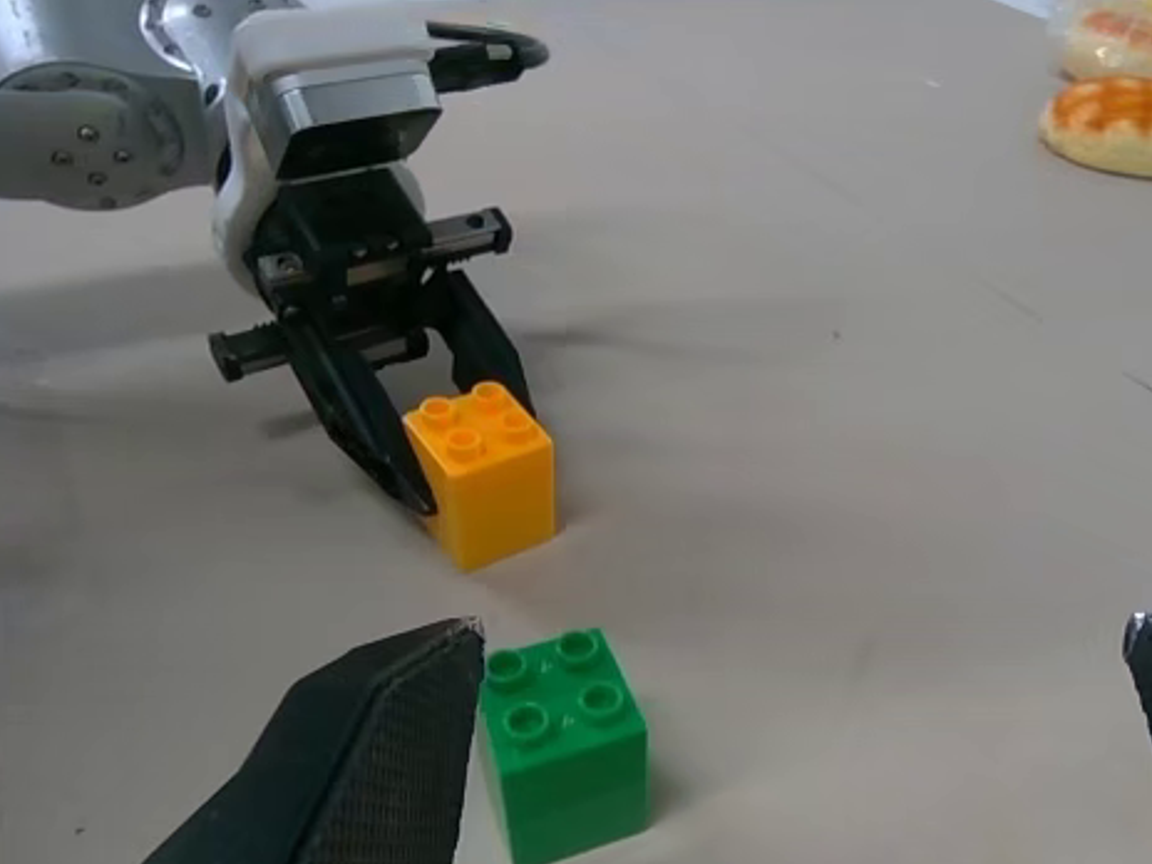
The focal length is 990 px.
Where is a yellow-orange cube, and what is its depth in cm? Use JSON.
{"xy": [485, 455], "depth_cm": 25.4}
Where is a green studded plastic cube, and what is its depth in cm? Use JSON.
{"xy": [567, 731], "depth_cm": 19.0}
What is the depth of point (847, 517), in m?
0.30
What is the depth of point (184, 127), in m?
0.29
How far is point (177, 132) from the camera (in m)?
0.29
